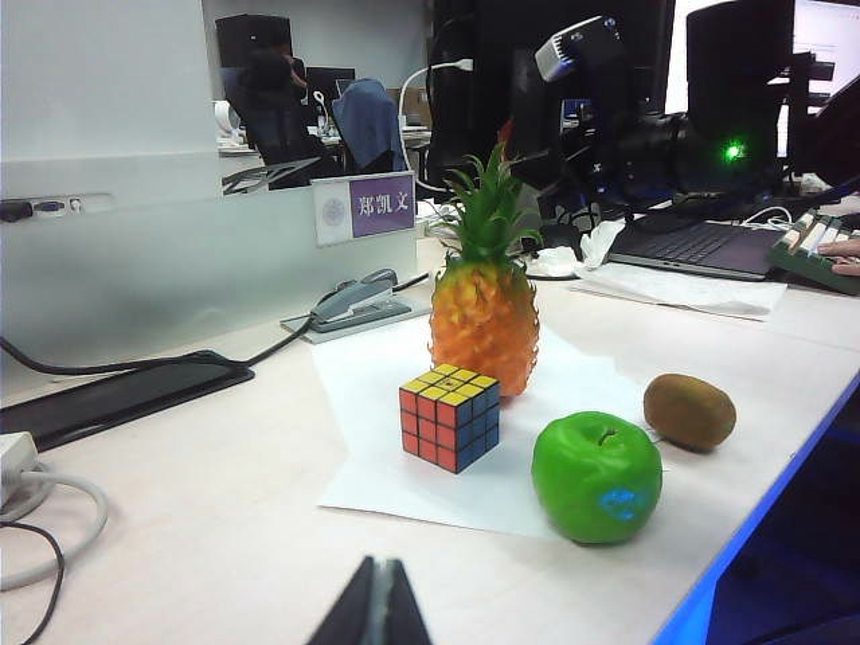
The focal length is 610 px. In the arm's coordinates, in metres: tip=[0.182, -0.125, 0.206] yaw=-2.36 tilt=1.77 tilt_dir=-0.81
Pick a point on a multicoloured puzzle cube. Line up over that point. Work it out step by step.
Multicoloured puzzle cube: pixel (449, 417)
Going straight down, the gripper lands: below the picture
Offset right in the picture ≈ 0.002 m
Offset up in the picture ≈ 0.324 m
Picture right, in the arm's axes = (cos(yaw), sin(yaw)) = (cos(-2.36), sin(-2.36)) = (-0.710, -0.704)
Picture up, in the arm's axes = (-sin(yaw), cos(yaw)) = (0.704, -0.710)
Move = offset right × picture right + offset up × picture up = 0.002 × (-0.710, -0.704) + 0.324 × (0.704, -0.710) = (0.227, -0.231) m
Goal = tip + move = (0.182, -0.125) + (0.227, -0.231) = (0.409, -0.356) m
Length of the move = √(0.227² + (-0.231)²) = 0.324 m
Lined up before the move (within 0.02 m)? 0.324 ≥ 0.02, so no
